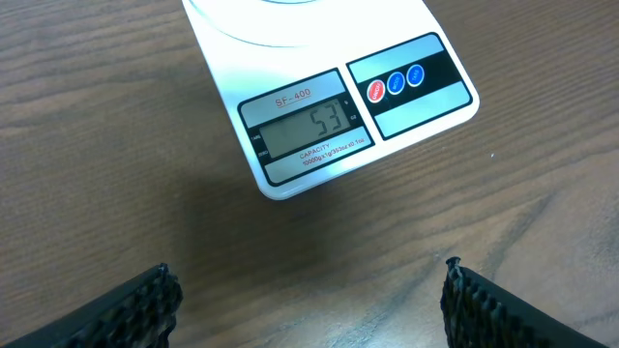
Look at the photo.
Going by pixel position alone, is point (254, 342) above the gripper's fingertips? No.
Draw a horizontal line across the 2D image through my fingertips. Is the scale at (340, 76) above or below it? The scale at (340, 76) appears above the fingertips in the 2D image.
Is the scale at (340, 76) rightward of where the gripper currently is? yes
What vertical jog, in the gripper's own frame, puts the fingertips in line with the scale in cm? That's 4.0cm up, gripper frame.
